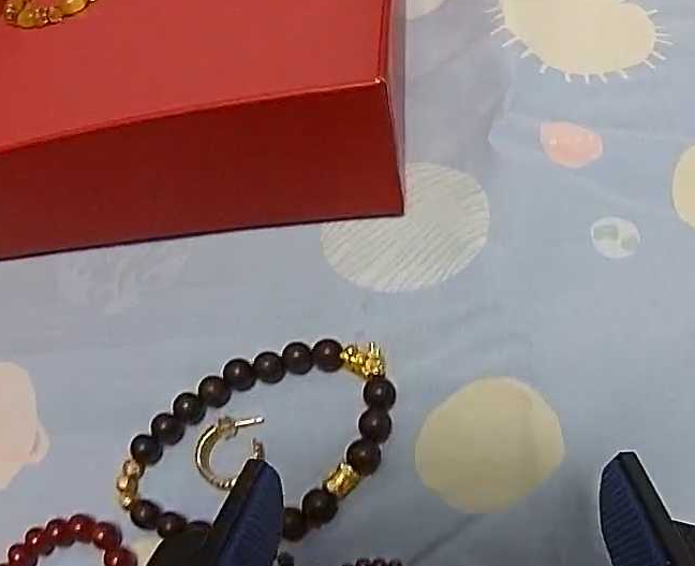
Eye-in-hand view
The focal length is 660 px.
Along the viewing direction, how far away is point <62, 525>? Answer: 15.6 centimetres
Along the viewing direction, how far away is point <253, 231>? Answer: 19.6 centimetres
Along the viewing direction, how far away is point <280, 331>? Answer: 17.6 centimetres
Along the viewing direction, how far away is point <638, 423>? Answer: 14.2 centimetres
